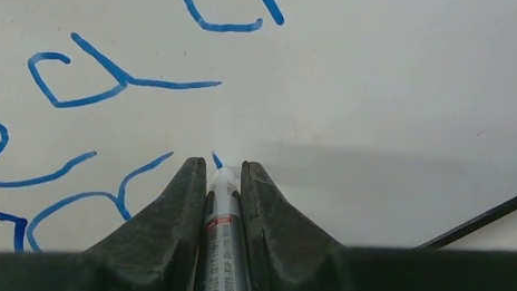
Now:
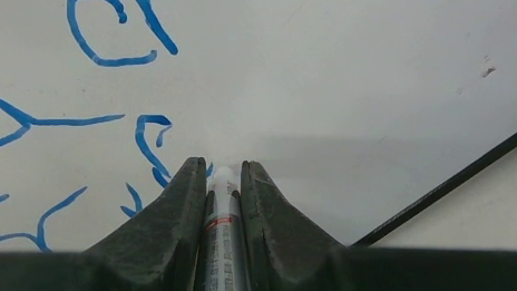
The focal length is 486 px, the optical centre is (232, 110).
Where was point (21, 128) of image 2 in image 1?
[118, 86]
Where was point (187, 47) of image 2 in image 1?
[294, 18]
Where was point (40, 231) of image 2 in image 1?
[121, 192]
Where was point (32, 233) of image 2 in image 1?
[113, 193]
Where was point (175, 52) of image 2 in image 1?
[281, 23]
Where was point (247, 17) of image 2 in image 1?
out of view
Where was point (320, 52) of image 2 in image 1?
[428, 36]
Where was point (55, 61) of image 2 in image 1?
[161, 21]
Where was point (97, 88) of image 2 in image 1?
[198, 52]
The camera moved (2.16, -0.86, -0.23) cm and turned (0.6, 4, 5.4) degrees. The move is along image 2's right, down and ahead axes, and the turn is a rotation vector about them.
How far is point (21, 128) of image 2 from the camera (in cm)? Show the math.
Match in image 1: (118, 86)
Lens distortion: small
With the camera's turn undone = (118, 86) rotated by (-0.6, -4, -5.4) degrees = (80, 103)
Disparity in x = 80 - 21 = 59 px
Pixels from centre = 80 - 232 = -152 px
Depth = (focal length · move right - pixels from centre · move ahead) / disparity = (486 · 2.16 - (-152) · (-0.23)) / 59 = (1049.76 - 34.96) / 59 = 1014.8 / 59 = 17.2 cm
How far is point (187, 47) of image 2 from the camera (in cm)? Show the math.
Match in image 1: (294, 18)
Lens distortion: small
With the camera's turn undone = (294, 18) rotated by (-0.6, -4, -5.4) degrees = (251, 20)
Disparity in x = 251 - 187 = 64 px
Pixels from centre = 251 - 232 = 19 px
Depth = (focal length · move right - pixels from centre · move ahead) / disparity = (486 · 2.16 - 19 · (-0.23)) / 64 = (1049.76 - (-4.37)) / 64 = 1054.13 / 64 = 16.5 cm
